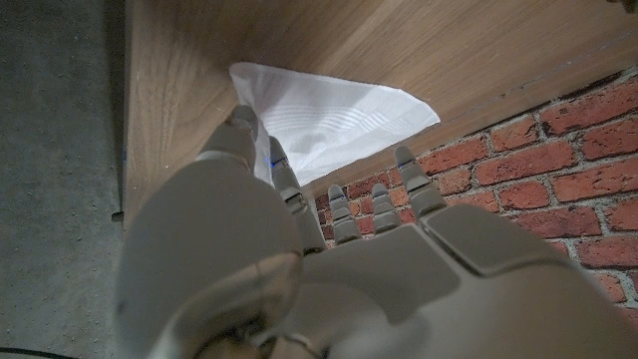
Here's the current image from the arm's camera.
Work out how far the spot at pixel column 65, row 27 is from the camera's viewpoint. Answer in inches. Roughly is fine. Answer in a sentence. Seen from the camera, the spot at pixel column 65, row 27 lies at a depth of 28in.
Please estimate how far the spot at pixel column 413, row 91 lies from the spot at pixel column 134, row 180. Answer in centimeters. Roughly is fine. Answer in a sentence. The estimated distance from the spot at pixel column 134, row 180 to the spot at pixel column 413, row 91 is 34cm.
